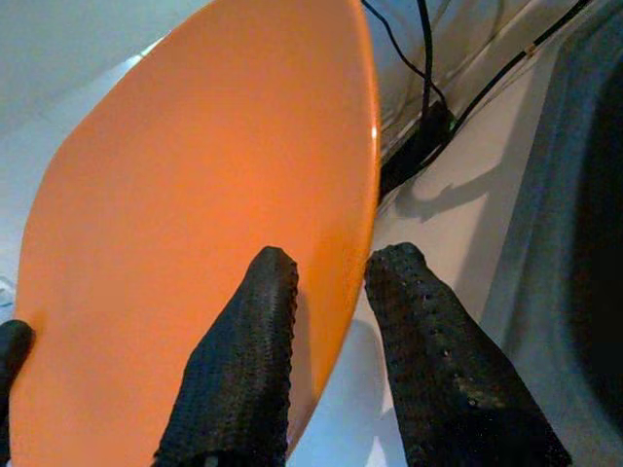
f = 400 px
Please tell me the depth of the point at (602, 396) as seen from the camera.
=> Around 12.5 centimeters
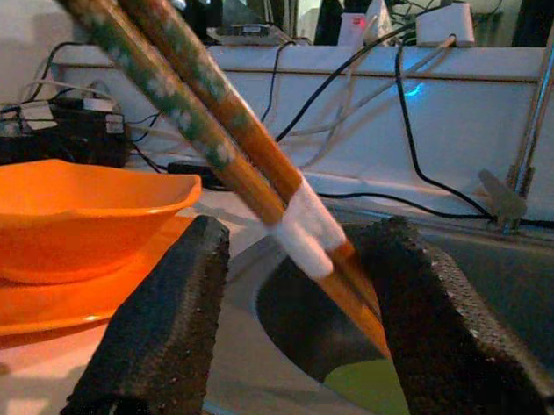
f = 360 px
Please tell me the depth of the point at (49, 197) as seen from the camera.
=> Around 30.8 centimeters
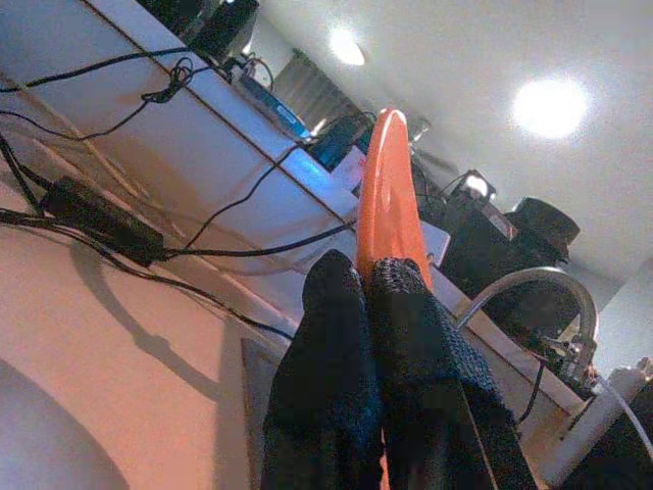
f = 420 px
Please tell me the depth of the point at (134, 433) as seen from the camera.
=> Around 26.2 centimeters
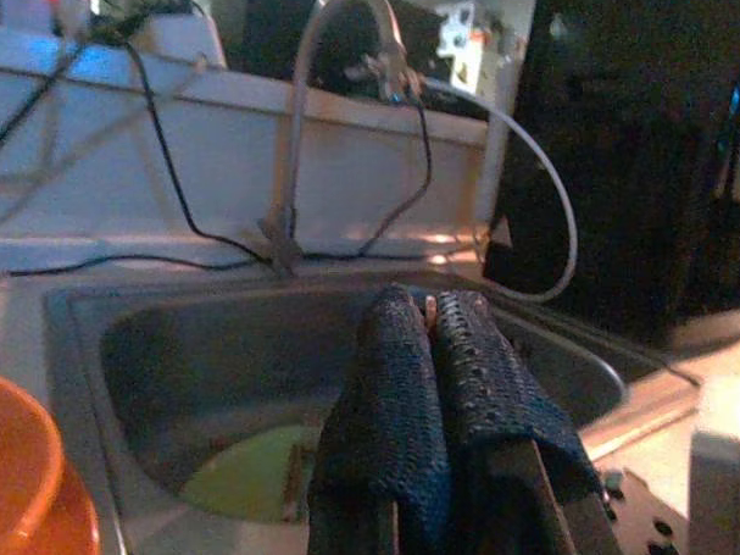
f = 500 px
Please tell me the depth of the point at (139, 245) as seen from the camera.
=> Around 58.0 centimeters
